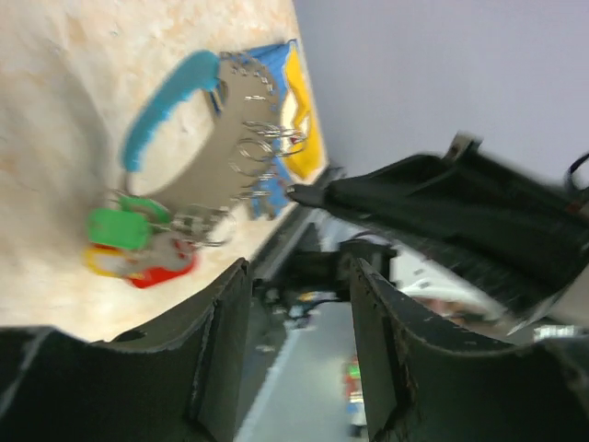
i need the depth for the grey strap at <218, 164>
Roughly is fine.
approx. 9 inches
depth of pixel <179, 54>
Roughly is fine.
approx. 14 inches
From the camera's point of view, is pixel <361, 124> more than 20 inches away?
yes
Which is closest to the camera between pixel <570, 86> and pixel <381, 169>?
pixel <381, 169>
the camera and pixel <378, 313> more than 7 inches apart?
no
